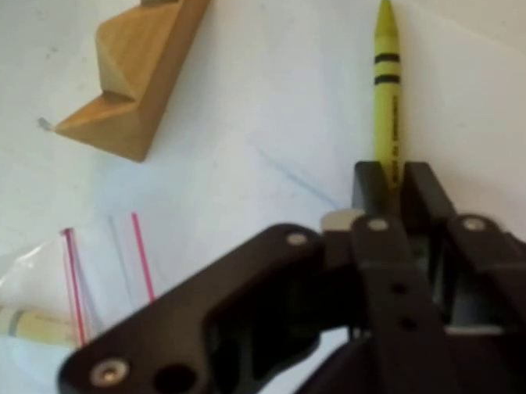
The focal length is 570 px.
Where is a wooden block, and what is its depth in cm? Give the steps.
Location: (144, 39)
Endpoints: (98, 32), (180, 67)
Span in pixels = √((180 - 98)² + (67 - 32)²) = 89 px
True span ≈ 2.6 cm
Depth = focal length · true span / span in pixels = 570 · 2.6 / 89 = 16.7 cm
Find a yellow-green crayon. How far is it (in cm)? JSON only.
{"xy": [387, 31], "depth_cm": 17.6}
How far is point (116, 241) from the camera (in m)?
0.179
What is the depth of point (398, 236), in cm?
12.4
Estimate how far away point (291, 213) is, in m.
0.177
